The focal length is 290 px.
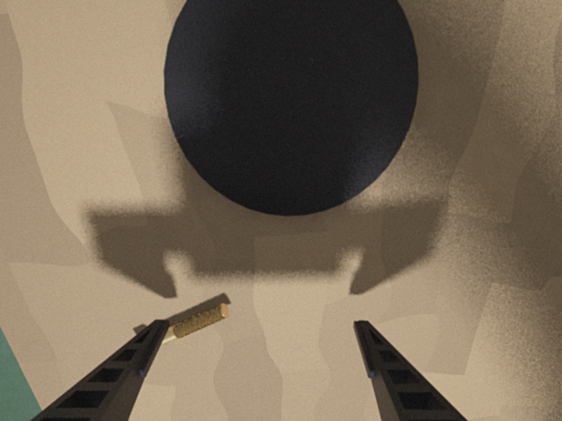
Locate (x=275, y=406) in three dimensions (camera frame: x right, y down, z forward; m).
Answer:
(-0.003, 0.127, 0.186)

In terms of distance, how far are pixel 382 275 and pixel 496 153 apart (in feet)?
0.251

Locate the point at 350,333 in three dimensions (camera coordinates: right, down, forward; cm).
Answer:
(3.9, 7.0, 16.5)

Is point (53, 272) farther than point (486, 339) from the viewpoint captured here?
No

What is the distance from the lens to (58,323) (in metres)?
0.158

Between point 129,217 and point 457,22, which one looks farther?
point 129,217

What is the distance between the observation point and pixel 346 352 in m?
0.170

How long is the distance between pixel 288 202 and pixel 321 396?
13.5 centimetres

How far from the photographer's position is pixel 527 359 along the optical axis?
175 millimetres

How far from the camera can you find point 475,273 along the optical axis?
151 millimetres

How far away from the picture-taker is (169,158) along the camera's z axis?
126 millimetres

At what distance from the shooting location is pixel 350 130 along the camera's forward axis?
11.9 cm

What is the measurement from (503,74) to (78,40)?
0.166m

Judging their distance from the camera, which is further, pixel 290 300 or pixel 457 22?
pixel 290 300

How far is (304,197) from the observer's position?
12.9cm

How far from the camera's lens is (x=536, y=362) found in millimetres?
176

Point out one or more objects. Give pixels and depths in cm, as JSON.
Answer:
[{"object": "coaster", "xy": [290, 97], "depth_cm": 11.4}, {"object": "bolt", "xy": [196, 323], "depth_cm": 14.8}]

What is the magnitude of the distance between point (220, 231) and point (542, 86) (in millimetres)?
150
